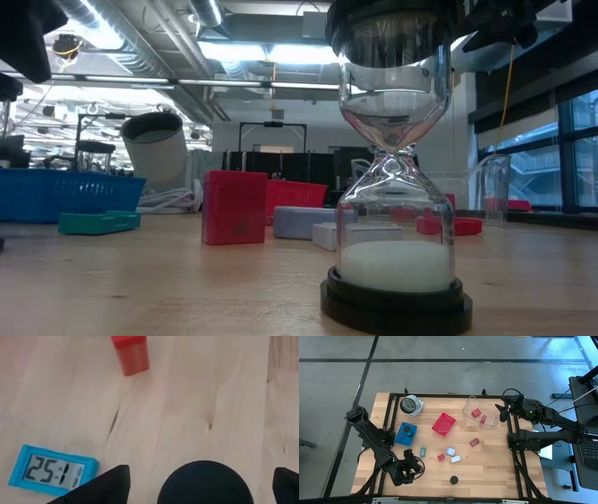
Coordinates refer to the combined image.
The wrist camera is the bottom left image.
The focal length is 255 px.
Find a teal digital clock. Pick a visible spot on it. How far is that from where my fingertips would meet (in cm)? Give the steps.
Where the fingertips would meet: pixel (200, 477), depth ≈ 11.0 cm
Teal digital clock: pixel (52, 469), depth ≈ 20.8 cm
Ahead = object depth - fingertip depth = 20.8 - 11.0 = 9.8 cm
Right of the fingertips ≈ -11.3 cm
Down from the fingertips ≈ 1.1 cm
Total distance = √(ahead² + right² + down²) = √(9.8² + (-11.3)² + 1.1²) = 15.0 cm
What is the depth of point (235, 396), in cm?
24.5
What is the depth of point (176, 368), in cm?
25.2
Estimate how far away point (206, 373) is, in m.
0.251
